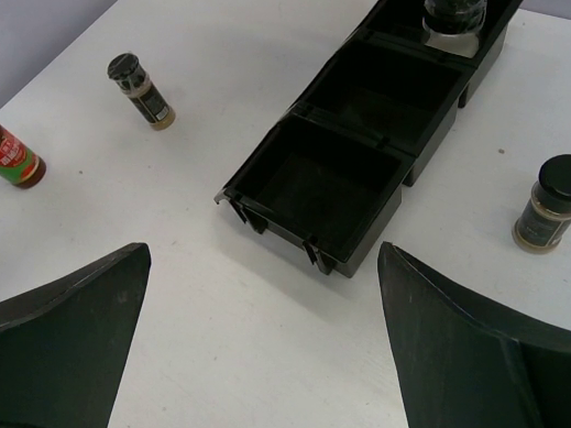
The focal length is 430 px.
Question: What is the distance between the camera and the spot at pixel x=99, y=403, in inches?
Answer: 4.4 in

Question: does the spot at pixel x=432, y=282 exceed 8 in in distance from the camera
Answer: No

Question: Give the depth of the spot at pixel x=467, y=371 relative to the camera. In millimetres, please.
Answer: 81 mm

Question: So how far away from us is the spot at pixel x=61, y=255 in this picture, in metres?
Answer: 0.530 m

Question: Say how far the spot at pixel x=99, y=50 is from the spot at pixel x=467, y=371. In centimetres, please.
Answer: 79.2 cm

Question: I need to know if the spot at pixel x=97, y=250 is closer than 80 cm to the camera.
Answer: Yes

